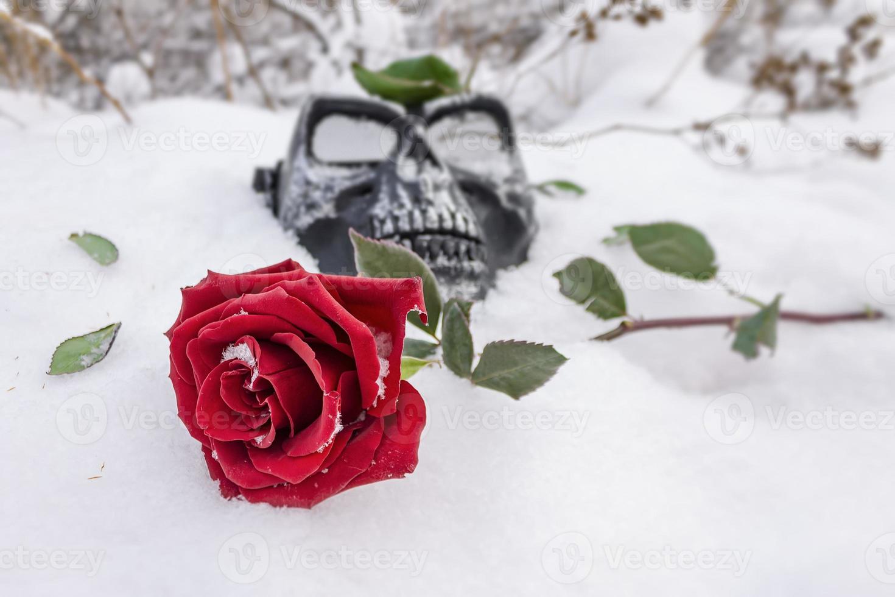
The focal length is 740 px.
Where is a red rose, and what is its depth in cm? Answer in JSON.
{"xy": [297, 381], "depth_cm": 24.7}
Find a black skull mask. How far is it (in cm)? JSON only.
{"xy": [408, 186], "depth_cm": 39.3}
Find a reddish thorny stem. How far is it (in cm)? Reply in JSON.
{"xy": [735, 321], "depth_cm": 41.1}
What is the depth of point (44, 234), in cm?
37.9
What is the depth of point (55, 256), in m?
0.366
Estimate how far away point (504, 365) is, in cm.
30.5
